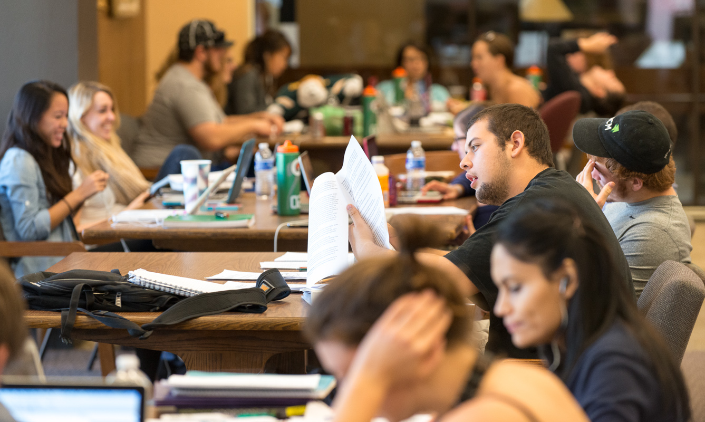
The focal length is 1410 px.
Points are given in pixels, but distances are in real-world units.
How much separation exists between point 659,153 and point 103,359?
2488 mm

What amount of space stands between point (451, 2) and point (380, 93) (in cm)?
419

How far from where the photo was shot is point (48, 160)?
235 inches

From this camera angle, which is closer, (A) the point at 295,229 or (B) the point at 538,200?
(B) the point at 538,200

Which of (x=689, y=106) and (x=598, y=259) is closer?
(x=598, y=259)

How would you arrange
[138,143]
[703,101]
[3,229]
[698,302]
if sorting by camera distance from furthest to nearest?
[703,101], [138,143], [3,229], [698,302]

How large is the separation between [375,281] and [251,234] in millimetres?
3187

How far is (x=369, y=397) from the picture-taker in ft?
5.07

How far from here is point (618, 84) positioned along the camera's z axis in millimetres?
10570

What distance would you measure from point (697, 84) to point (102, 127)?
303 inches

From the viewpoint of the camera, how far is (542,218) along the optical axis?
1929 mm

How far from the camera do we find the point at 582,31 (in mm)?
13648

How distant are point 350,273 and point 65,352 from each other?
5265 mm

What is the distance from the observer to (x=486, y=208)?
5.95 meters

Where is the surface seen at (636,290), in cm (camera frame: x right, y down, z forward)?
(74, 21, 368)

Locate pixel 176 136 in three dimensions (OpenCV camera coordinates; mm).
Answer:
(-1122, -477, 9039)

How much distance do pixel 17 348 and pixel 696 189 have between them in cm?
1190

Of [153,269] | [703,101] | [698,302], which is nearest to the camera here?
[698,302]

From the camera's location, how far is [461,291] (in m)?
1.69

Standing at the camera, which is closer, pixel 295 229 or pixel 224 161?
pixel 295 229

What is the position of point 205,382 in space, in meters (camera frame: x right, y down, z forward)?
(-0.22, 0.26, 2.13)

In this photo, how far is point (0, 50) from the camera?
24.6ft

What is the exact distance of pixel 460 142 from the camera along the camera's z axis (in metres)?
6.04
